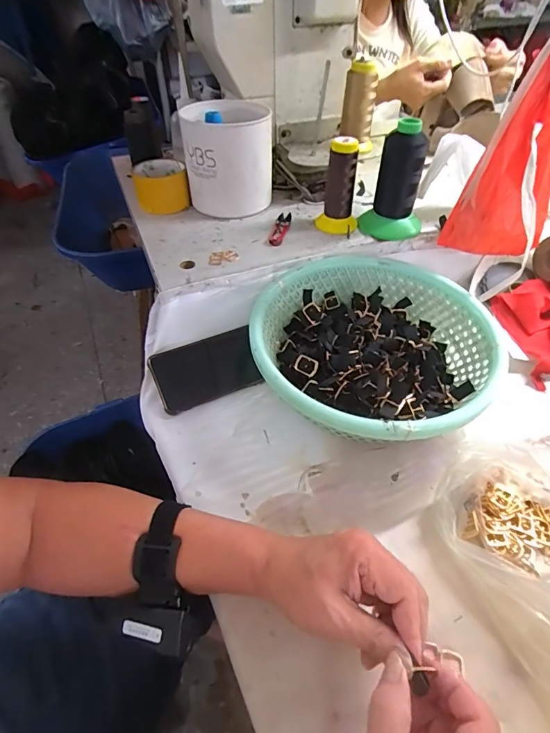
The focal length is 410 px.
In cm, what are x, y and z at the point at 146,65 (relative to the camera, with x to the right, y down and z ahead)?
(-71.7, -168.5, 228.8)

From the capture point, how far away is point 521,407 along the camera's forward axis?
0.484 meters

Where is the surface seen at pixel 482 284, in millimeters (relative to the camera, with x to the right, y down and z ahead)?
(315, -124, 620)

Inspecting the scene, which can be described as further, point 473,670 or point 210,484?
point 210,484

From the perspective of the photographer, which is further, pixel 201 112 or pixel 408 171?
pixel 201 112

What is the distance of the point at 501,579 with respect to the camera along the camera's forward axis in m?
0.335

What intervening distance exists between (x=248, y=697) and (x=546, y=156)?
1.933ft

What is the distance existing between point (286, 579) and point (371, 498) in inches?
5.85

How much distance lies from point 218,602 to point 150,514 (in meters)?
0.094

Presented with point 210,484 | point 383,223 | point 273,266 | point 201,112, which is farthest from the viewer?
point 201,112

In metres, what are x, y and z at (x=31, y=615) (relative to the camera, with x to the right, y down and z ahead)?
(-0.260, 0.266, 0.436)

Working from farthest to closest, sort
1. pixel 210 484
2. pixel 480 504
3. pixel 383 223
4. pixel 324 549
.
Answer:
pixel 383 223, pixel 210 484, pixel 480 504, pixel 324 549

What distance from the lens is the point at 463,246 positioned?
537 millimetres

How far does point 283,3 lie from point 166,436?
0.568m

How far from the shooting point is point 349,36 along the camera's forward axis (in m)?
0.606

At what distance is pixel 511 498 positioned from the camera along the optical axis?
38.7cm

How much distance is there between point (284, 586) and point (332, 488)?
0.446 feet

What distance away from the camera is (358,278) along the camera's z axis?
550 mm

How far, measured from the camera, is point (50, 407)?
162.5cm

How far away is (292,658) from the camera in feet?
1.046

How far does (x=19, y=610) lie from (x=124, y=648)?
4.74 inches

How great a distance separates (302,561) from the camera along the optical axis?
29.7 centimetres

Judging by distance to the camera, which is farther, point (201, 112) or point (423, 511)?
point (201, 112)
